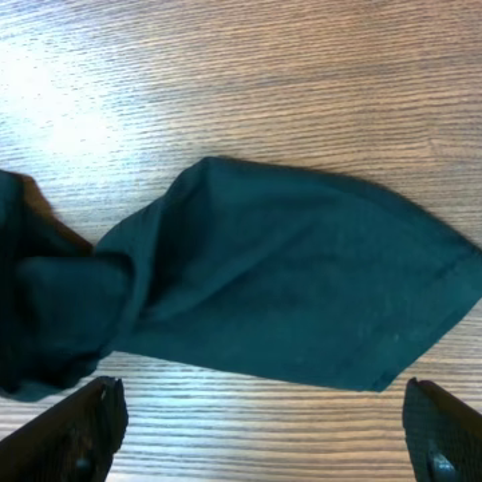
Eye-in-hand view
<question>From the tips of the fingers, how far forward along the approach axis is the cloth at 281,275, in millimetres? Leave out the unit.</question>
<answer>164</answer>
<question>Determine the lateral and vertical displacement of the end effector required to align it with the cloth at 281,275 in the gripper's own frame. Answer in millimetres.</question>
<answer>right 10; down 60</answer>
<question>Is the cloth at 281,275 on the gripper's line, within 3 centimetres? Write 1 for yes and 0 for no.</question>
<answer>0</answer>
